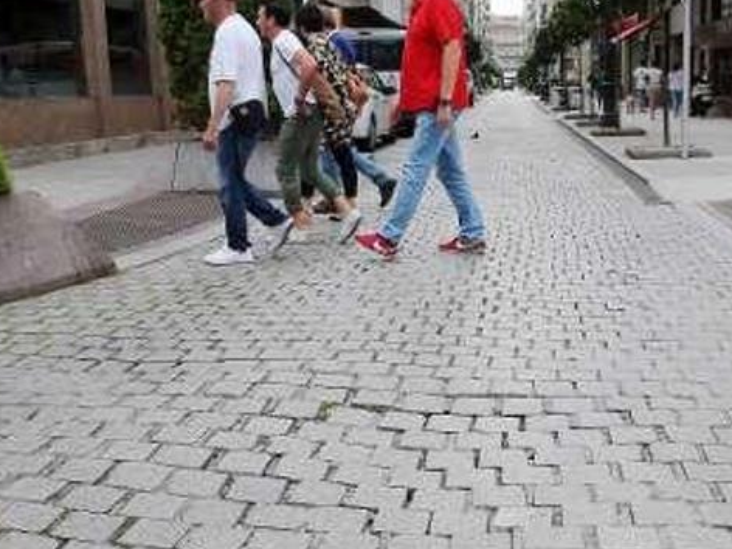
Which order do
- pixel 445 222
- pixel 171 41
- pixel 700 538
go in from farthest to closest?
pixel 171 41 → pixel 445 222 → pixel 700 538

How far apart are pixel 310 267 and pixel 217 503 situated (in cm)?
394

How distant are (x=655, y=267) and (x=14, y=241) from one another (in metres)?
4.06

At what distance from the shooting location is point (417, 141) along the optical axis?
7.23 m

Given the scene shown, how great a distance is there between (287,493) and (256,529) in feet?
0.86

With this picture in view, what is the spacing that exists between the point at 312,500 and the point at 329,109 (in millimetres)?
5399

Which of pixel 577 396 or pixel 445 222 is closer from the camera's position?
pixel 577 396

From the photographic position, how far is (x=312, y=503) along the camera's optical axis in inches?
129

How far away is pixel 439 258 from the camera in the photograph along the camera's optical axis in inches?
294

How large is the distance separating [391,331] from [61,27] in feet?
47.5

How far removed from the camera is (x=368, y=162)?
943 centimetres

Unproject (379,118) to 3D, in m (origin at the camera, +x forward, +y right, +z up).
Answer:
(18.88, 0.24, 2.79)

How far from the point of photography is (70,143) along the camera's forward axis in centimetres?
1718

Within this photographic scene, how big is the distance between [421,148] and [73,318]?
2.66m

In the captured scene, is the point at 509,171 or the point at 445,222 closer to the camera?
the point at 445,222

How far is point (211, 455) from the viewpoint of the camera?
3.68 meters

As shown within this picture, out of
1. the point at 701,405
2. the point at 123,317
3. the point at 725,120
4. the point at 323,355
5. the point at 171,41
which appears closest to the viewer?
the point at 701,405

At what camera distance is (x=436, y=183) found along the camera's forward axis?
12.4 metres

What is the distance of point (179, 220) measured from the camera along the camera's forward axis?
945cm

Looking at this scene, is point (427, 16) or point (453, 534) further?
point (427, 16)

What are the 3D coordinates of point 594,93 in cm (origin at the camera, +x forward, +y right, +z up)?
(3613, 794, 628)

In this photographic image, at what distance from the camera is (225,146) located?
7.35m

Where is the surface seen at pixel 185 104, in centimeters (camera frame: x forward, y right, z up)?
(1263, -213, 201)
